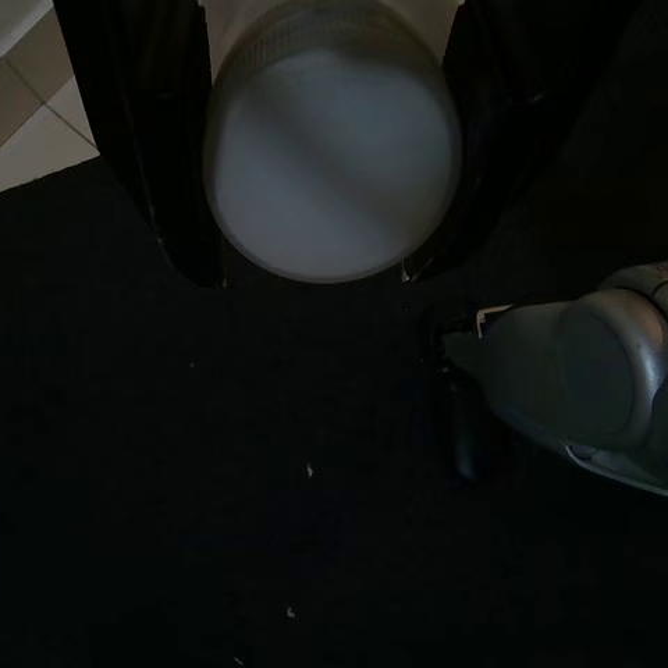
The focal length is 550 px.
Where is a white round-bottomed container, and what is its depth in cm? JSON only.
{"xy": [333, 145], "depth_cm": 7.6}
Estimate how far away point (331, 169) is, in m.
0.078
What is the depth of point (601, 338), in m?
0.238
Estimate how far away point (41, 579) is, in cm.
56.4
